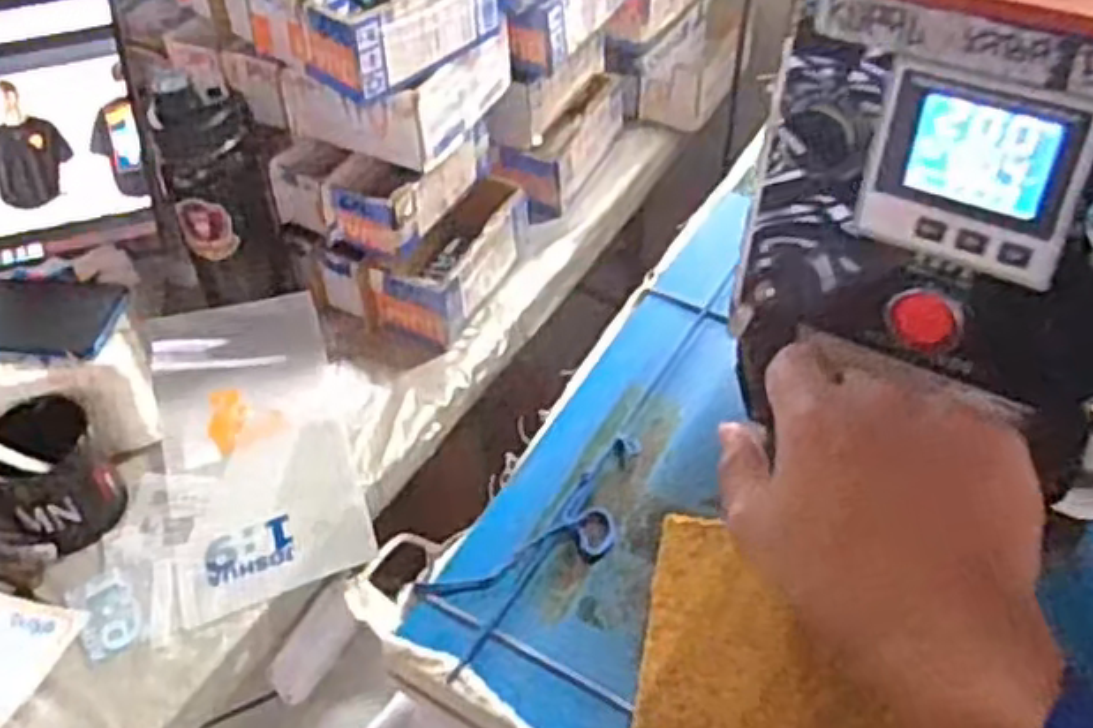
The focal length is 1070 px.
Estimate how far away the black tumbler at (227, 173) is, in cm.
87.0
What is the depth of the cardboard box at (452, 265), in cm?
97.3
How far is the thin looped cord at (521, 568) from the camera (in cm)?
58.6
